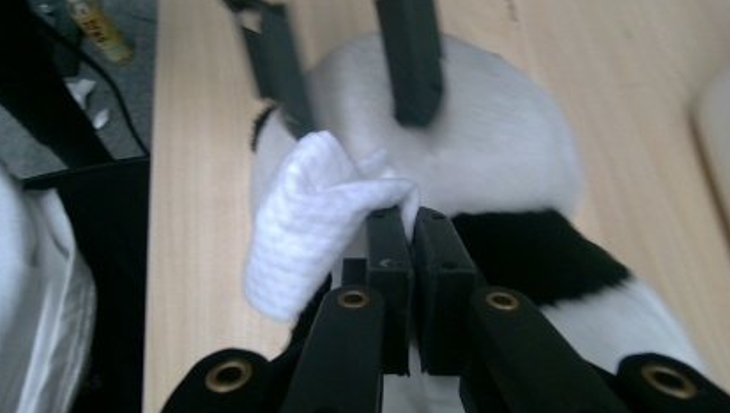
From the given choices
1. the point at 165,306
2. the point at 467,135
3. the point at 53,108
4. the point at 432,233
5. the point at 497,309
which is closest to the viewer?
the point at 497,309

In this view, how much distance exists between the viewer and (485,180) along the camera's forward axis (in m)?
0.121

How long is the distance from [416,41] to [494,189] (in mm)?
48

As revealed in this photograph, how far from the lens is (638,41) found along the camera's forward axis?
0.283 m

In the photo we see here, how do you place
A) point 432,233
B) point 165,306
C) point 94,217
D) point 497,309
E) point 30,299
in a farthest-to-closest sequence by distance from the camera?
point 94,217 > point 30,299 > point 165,306 > point 432,233 > point 497,309

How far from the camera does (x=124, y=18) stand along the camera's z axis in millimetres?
1130

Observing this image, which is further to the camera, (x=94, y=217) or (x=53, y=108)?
(x=53, y=108)

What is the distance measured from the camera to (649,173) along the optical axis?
0.800 ft

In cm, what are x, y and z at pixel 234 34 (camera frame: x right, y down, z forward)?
(-9.4, -12.4, 27.6)

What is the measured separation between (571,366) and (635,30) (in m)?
0.330

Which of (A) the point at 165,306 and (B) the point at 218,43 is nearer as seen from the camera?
(A) the point at 165,306

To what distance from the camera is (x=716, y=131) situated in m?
0.233

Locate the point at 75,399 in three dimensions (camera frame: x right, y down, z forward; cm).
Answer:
(-19.4, 13.0, 25.3)

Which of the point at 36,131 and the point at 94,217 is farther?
the point at 36,131

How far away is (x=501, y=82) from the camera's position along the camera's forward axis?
0.419ft

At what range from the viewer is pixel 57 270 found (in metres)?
0.272

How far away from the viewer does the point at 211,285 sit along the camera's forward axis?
0.698 feet

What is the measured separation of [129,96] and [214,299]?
105.4cm

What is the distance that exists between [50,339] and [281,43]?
10.63 inches

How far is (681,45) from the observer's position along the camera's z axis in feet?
0.928

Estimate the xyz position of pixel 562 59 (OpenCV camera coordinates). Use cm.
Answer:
(14.2, -10.6, 27.5)

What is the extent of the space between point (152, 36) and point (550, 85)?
120.0 centimetres

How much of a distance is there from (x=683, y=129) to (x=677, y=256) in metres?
0.092
